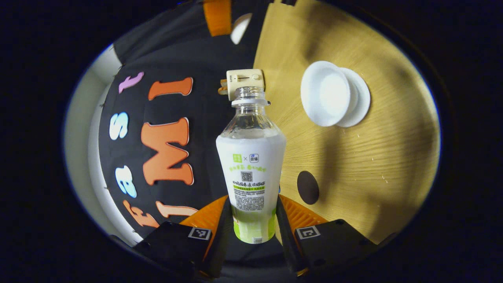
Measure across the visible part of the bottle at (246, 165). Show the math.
Real size: about 4.8 cm
Edge pixels: (223, 171), (283, 158)
Size in pixels = sqrt((283 - 223)^2 + (171 - 158)^2) = 61 px
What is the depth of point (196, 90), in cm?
54.4
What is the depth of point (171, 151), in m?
0.519
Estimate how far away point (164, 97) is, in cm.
52.6
